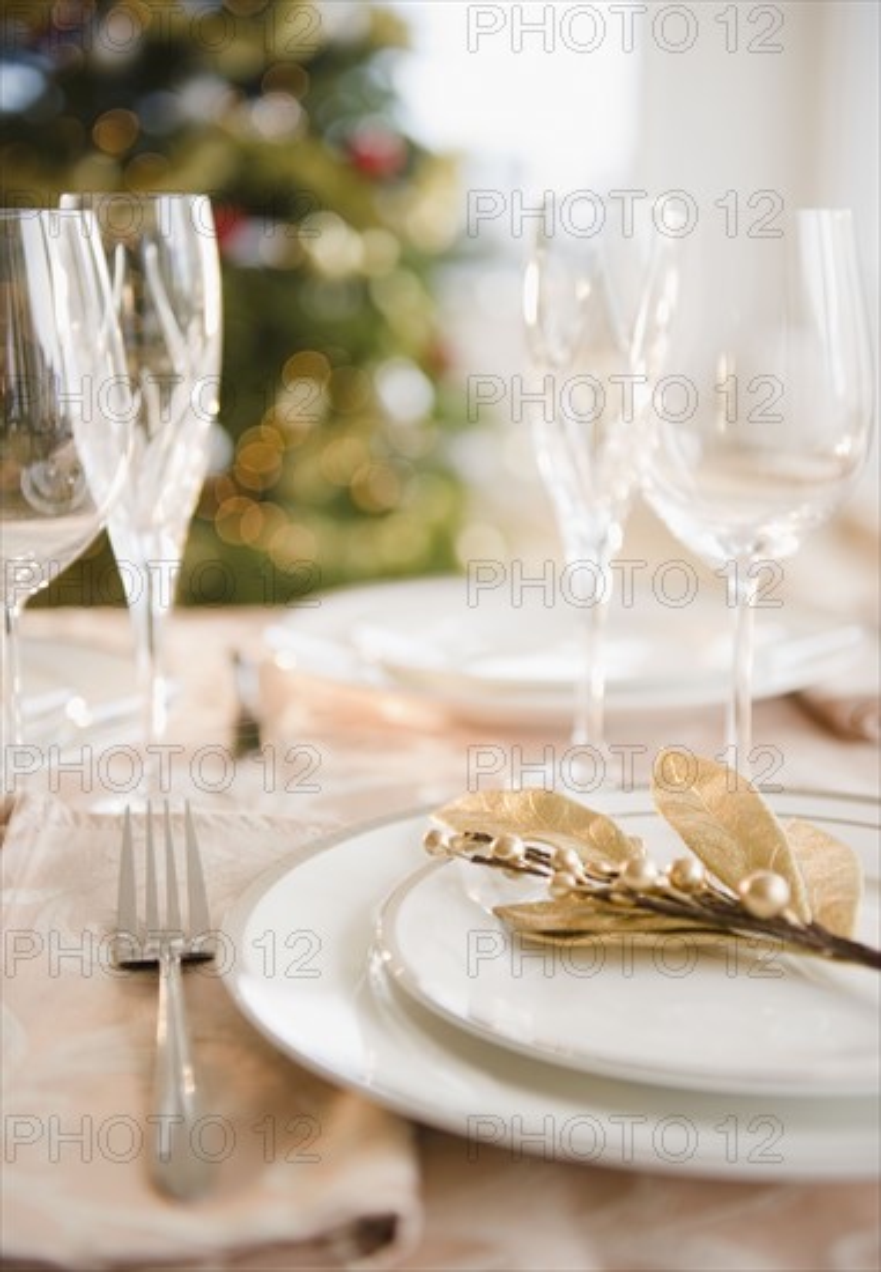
- Estimate the true distance between the wine glass seen at <593, 405> and the silver fork seen at <169, 1021>. Measure in mm. Leave out the unit.
= 422
- Length of the straight line joining point <31, 1065> and the white dinner plate seen at <544, 648> (mm)? Leave out the unit.
= 520
- Camera-to-silver fork range (mm)? Leave out the unit.
= 801
- Is the white dinner plate seen at <544, 648> nearer the camera than point <352, 997>, or is it the reverse?
= point <352, 997>
- Is point <870, 1048> more remote from the camera than the wine glass seen at <593, 405>? Yes or no?
= no
